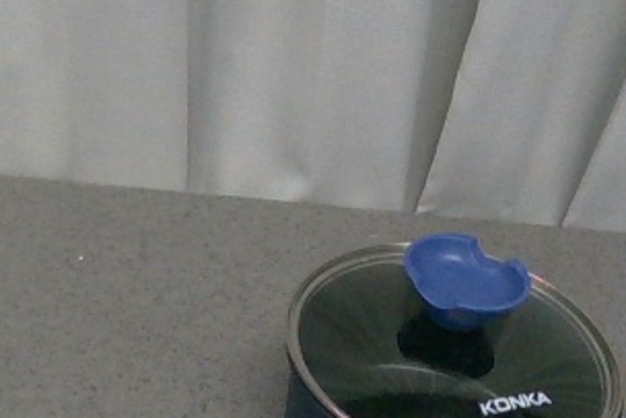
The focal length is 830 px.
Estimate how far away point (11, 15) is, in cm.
64.0
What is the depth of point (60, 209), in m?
0.681
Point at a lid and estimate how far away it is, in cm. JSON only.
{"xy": [515, 404], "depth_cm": 39.6}
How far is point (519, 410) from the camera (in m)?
0.393
